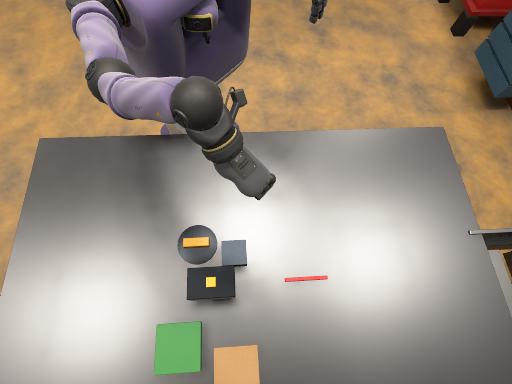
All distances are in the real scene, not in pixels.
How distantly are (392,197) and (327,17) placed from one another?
2.253m

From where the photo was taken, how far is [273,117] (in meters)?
2.221

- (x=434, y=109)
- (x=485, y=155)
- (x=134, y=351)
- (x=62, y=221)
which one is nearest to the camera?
(x=134, y=351)

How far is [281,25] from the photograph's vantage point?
2.596 metres

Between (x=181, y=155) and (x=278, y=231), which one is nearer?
(x=278, y=231)

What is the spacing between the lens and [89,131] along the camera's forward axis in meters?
2.106

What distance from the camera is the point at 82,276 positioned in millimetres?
931

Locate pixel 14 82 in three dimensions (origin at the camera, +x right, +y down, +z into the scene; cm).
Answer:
(-184.2, -83.5, 223.9)

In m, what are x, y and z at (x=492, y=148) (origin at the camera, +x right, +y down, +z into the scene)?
(1.773, -0.326, 2.201)

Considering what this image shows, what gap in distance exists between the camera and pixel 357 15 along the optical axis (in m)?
2.687

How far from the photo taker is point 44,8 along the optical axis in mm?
2548

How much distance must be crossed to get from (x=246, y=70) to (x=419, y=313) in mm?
2084

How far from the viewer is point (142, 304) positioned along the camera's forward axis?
2.979 ft

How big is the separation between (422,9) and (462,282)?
2828 mm

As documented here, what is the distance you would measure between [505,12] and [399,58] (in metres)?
0.945

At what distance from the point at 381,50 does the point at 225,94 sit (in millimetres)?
1421

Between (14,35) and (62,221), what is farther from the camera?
(14,35)

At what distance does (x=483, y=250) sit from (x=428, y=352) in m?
0.410

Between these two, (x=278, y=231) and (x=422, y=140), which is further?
(x=422, y=140)

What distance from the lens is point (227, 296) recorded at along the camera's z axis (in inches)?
33.55

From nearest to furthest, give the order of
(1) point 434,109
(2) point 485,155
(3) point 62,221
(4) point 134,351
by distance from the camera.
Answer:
(4) point 134,351, (3) point 62,221, (2) point 485,155, (1) point 434,109

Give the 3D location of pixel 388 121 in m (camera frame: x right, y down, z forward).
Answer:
(1.017, -0.541, 2.253)

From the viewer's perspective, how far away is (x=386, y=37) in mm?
2596
